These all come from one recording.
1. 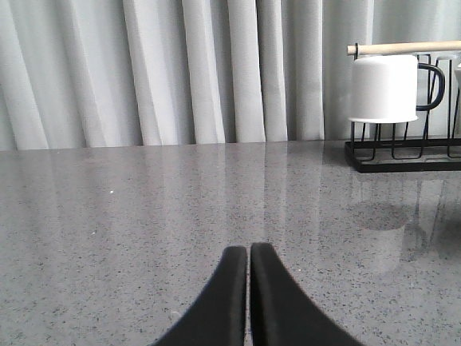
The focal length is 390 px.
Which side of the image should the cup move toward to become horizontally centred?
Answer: left
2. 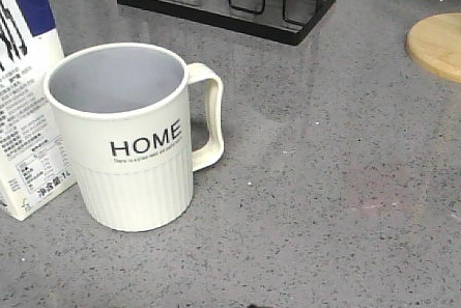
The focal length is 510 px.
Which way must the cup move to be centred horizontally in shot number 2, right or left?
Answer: right
